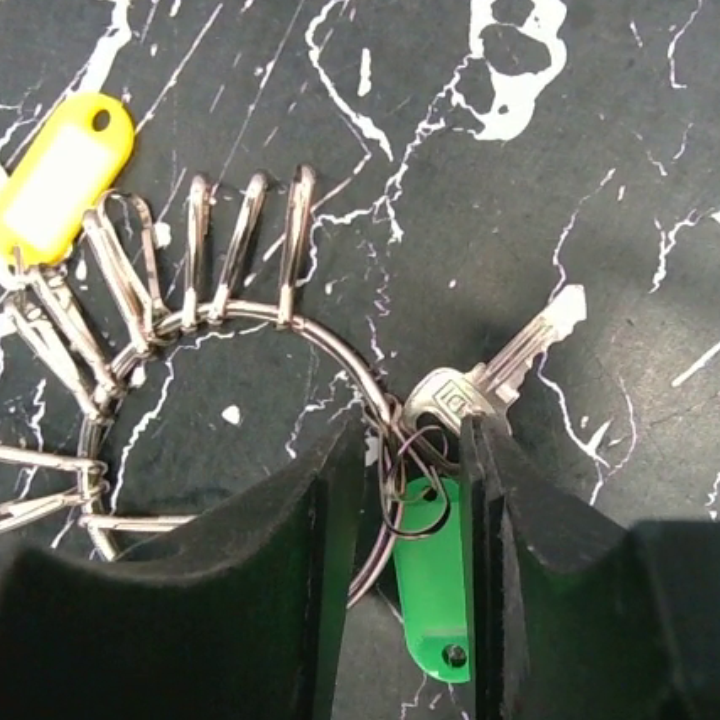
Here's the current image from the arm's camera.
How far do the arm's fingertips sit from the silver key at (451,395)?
Roughly 1.2 centimeters.
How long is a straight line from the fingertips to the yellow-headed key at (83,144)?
Roughly 10.8 centimeters.
